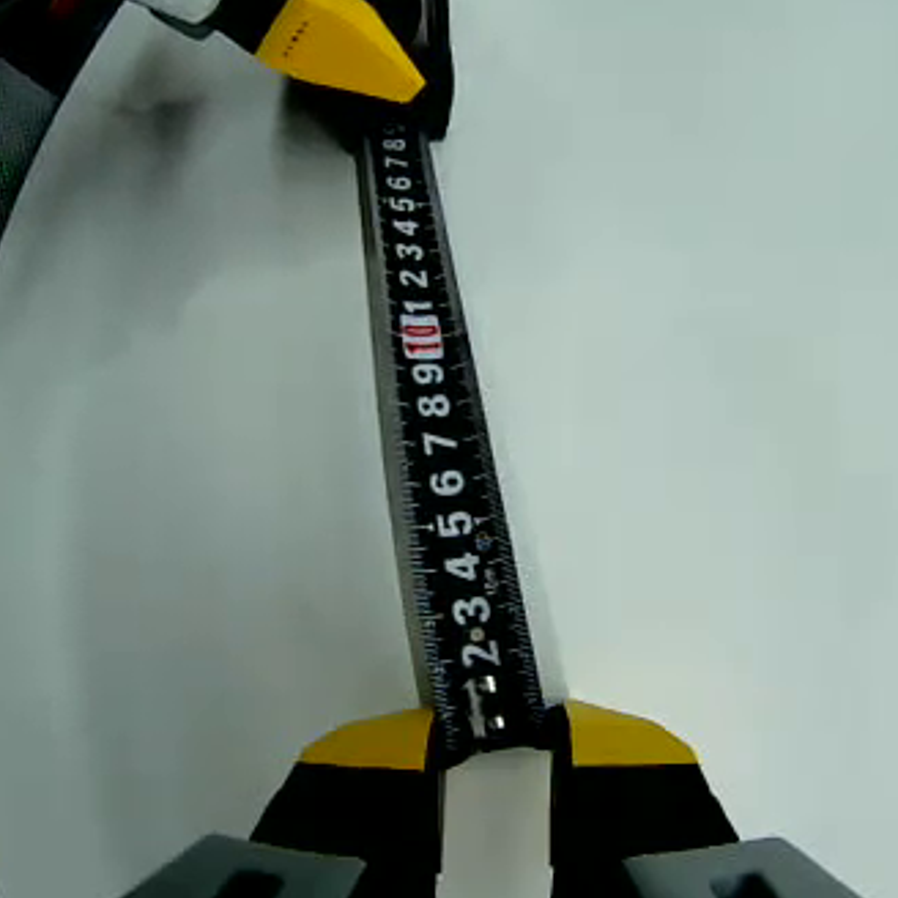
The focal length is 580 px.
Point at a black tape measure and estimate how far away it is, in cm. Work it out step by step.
Position in the image: (450, 529)
Endpoints: (386, 449), (486, 430)
Size in the image = sqrt((486 - 386)^2 + (449 - 430)^2) = 102 px
True size: about 2.3 cm
Depth = focal length * true size / size in the image = 580 * 2.3 / 102 = 13.1 cm
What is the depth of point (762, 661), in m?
0.13
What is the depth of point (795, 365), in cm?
16.3
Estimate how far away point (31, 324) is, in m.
0.17
